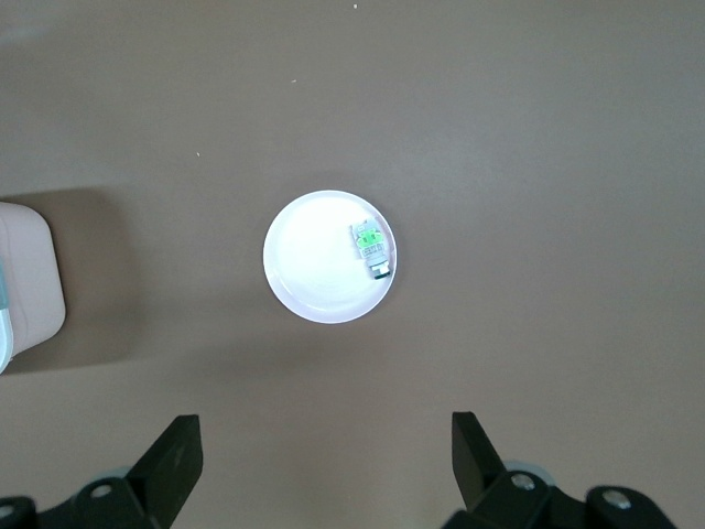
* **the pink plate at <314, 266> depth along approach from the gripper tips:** 44.2cm.
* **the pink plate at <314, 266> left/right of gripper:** Left.
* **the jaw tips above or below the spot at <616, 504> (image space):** Above.
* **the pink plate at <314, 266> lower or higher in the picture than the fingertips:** Higher.
